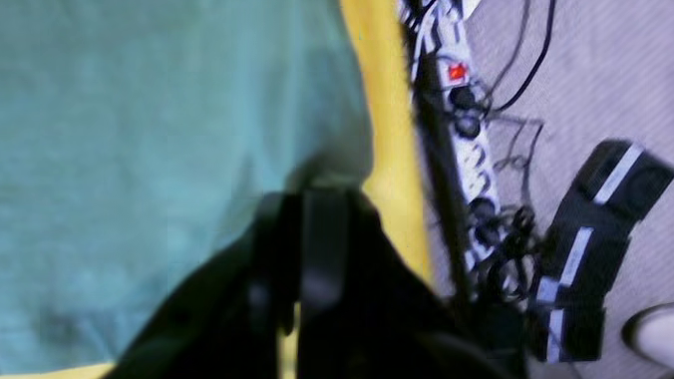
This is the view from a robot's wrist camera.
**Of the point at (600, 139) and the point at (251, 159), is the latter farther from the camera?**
no

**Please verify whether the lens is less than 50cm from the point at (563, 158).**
no

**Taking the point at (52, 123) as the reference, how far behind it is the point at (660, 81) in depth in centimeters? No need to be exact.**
72cm

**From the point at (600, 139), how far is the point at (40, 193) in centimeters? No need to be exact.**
91cm

